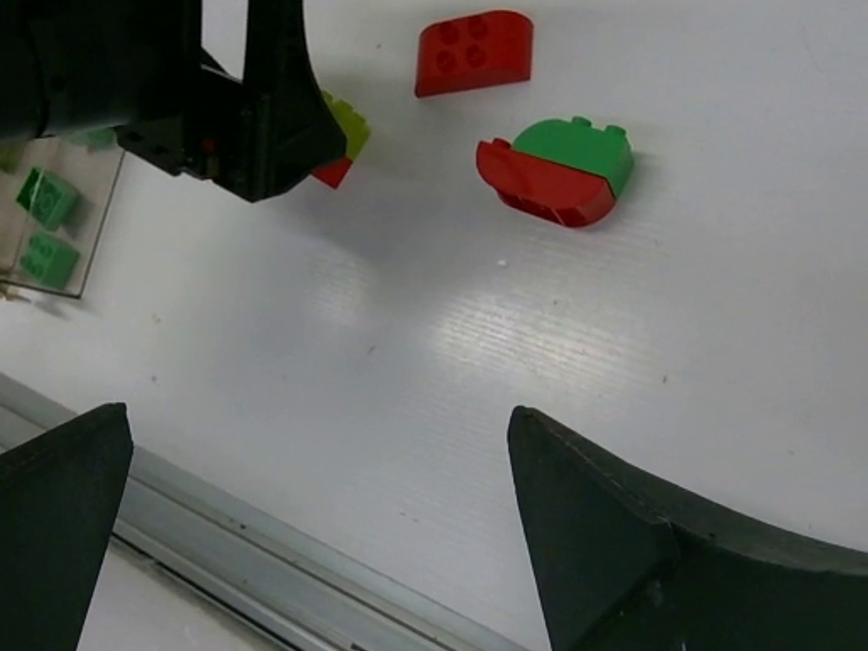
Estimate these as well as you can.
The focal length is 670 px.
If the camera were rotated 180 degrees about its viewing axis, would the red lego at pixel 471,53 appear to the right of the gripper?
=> no
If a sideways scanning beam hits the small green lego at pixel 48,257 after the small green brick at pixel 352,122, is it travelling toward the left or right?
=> left
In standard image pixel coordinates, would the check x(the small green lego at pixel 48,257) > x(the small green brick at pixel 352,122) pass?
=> no
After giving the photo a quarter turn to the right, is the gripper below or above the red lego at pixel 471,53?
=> above
